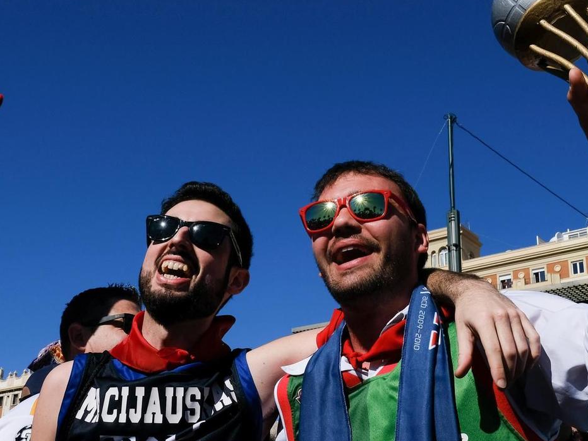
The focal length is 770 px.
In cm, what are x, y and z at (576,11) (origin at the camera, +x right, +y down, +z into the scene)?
(79, -59, 215)

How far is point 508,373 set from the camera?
1.94 meters

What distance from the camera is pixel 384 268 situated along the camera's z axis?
109 inches

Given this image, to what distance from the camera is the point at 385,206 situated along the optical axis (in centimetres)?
288

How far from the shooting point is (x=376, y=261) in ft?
9.17

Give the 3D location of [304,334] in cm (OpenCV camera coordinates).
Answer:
(5, 48, 325)

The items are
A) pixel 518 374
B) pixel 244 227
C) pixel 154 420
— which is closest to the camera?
pixel 518 374

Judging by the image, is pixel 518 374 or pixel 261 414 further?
pixel 261 414

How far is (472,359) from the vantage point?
227 cm

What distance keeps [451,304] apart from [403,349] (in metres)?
0.29

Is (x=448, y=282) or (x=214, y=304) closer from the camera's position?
(x=448, y=282)

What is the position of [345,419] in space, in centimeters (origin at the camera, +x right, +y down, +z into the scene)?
(17, 64, 247)

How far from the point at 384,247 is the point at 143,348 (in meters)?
1.12

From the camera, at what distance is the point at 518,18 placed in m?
2.20

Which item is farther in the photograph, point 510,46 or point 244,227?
point 244,227

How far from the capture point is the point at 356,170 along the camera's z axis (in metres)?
3.10

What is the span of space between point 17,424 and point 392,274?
1742 millimetres

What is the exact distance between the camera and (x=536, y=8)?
7.05 feet

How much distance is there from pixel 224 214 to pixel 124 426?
114 cm

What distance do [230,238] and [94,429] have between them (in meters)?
1.08

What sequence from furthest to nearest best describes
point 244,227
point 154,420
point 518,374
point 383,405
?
1. point 244,227
2. point 154,420
3. point 383,405
4. point 518,374

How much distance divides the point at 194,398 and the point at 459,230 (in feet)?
20.8

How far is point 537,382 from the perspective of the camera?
7.26 ft
